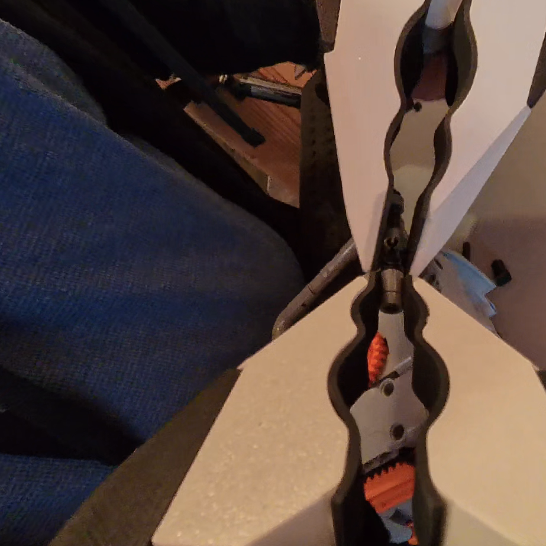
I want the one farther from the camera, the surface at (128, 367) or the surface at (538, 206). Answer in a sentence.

As for the surface at (128, 367) and the surface at (538, 206), the farther away is the surface at (538, 206).

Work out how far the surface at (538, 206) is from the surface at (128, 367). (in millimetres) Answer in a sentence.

Going straight from the surface at (538, 206) to the surface at (128, 367) covers 236 millimetres.

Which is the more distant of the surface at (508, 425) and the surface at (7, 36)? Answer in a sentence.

Between the surface at (508, 425) and the surface at (7, 36), the greater distance from the camera belongs to the surface at (7, 36).

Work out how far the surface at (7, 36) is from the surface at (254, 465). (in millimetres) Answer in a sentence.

The estimated distance from the surface at (254, 465) to the surface at (7, 36) is 229 millimetres.

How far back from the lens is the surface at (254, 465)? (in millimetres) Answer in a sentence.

From the look of it, the surface at (254, 465) is 74 millimetres from the camera.

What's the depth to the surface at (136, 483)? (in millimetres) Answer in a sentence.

In camera coordinates, the surface at (136, 483) has a depth of 76 millimetres.

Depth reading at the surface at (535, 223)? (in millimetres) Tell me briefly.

The surface at (535, 223) sits 260 millimetres from the camera.

